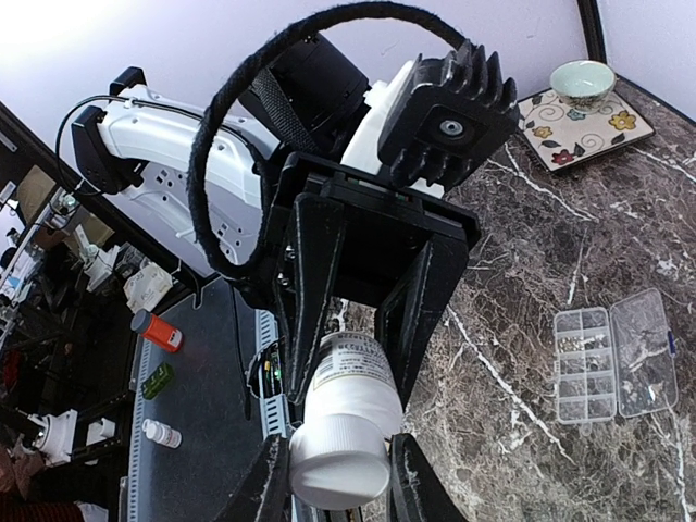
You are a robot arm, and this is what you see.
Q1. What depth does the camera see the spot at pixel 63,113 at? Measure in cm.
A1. around 49.9 centimeters

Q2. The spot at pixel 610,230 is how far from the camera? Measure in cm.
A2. around 39.8 centimeters

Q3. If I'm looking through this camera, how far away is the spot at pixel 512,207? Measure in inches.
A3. around 20.0 inches

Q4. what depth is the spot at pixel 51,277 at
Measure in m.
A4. around 2.729 meters

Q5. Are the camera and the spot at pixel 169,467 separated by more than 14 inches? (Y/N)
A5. Y

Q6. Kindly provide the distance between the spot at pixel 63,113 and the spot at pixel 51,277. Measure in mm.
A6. around 3120 millimeters

